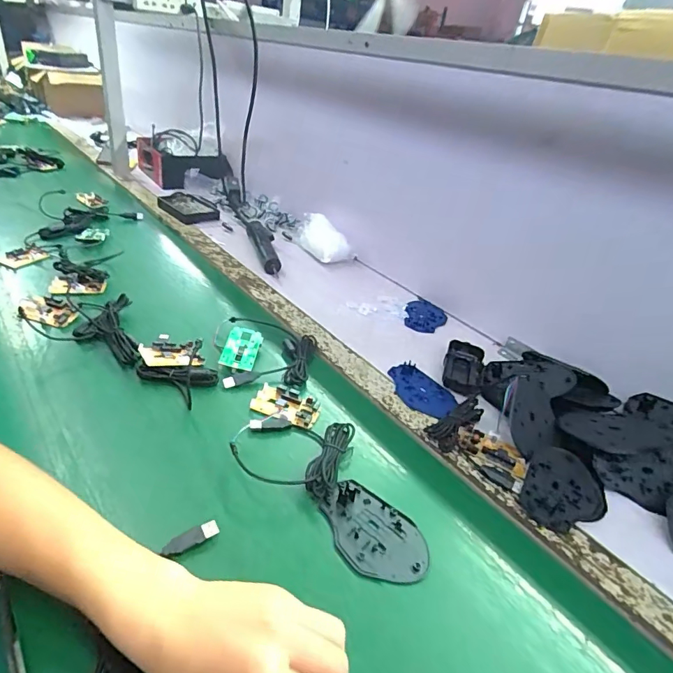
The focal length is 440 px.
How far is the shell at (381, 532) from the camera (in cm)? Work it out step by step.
Edges: (320, 504), (421, 580)
Physical size ≈ 11.6 cm
Size in pixels = √((421 - 320)² + (580 - 504)²) = 126 px
Distance = focal length × physical size / size in pixels = 440 × 11.6 / 126 = 40.5 cm
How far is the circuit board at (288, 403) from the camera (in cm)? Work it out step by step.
Edges: (252, 398), (317, 419)
Physical size ≈ 8.3 cm
Size in pixels = √((317 - 252)² + (419 - 398)²) = 68 px
Distance = focal length × physical size / size in pixels = 440 × 8.3 / 68 = 53.7 cm
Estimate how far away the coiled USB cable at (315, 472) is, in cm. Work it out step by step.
Edges: (231, 452), (354, 434)
Physical size ≈ 13.0 cm
Size in pixels = √((354 - 231)² + (452 - 434)²) = 124 px
Distance = focal length × physical size / size in pixels = 440 × 13.0 / 124 = 46.1 cm
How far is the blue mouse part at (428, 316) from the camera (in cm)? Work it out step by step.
Edges: (403, 318), (448, 318)
Physical size ≈ 7.8 cm
Size in pixels = 448 - 403 = 45 px
Distance = focal length × physical size / size in pixels = 440 × 7.8 / 45 = 76.3 cm
